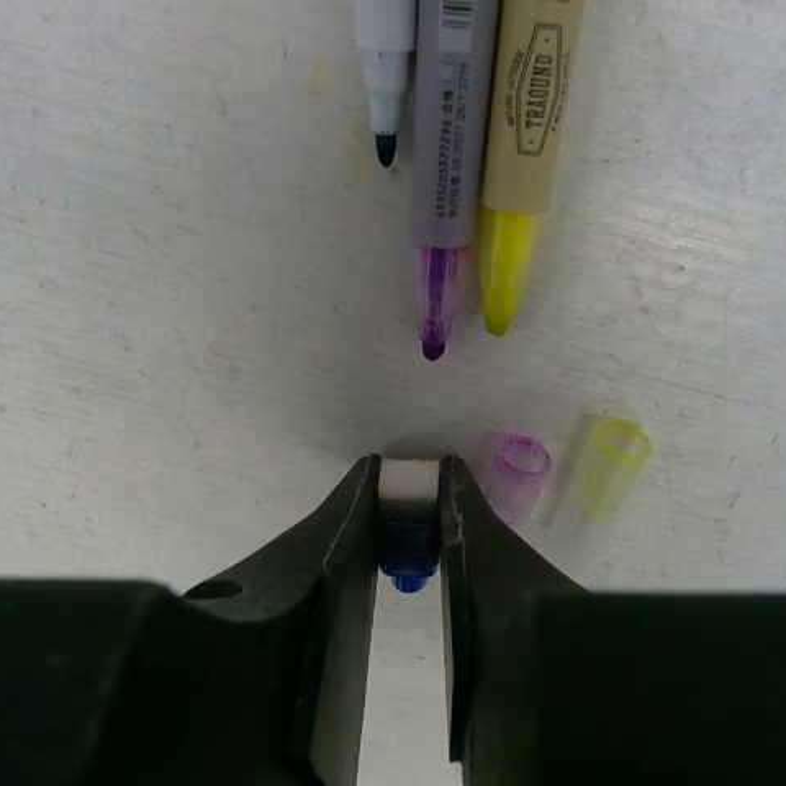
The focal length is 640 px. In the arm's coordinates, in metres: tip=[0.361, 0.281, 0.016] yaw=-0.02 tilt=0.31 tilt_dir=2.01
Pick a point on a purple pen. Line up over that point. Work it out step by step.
Purple pen: pixel (456, 28)
Spot straight below the gripper: (412, 473)
Offset right in the picture ≈ 0.009 m
Offset up in the picture ≈ 0.091 m
Picture right, in the arm's axes = (cos(yaw), sin(yaw)) = (cos(-0.02), sin(-0.02)) = (1.000, -0.020)
Picture up, in the arm's axes = (-sin(yaw), cos(yaw)) = (0.020, 1.000)
Move = offset right × picture right + offset up × picture up = 0.009 × (1.000, -0.020) + 0.091 × (0.020, 1.000) = (0.011, 0.091) m
Goal = tip + move = (0.361, 0.281) + (0.011, 0.091) = (0.372, 0.372) m
Distance to move = √(0.011² + 0.091²) = 0.092 m
Already lined up (within 0.02 m)? 0.092 ≥ 0.02, so no
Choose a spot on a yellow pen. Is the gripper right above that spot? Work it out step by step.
Yellow pen: pixel (539, 28)
Spot straight below the gripper: (412, 473)
Offset right in the picture ≈ 0.020 m
Offset up in the picture ≈ 0.091 m
Picture right, in the arm's axes = (cos(yaw), sin(yaw)) = (cos(-0.02), sin(-0.02)) = (1.000, -0.020)
Picture up, in the arm's axes = (-sin(yaw), cos(yaw)) = (0.020, 1.000)
Move = offset right × picture right + offset up × picture up = 0.020 × (1.000, -0.020) + 0.091 × (0.020, 1.000) = (0.022, 0.091) m
Goal = tip + move = (0.361, 0.281) + (0.022, 0.091) = (0.383, 0.372) m
Distance to move = √(0.022² + 0.091²) = 0.094 m
Lined up (within 0.02 m)? 0.094 ≥ 0.02, so no
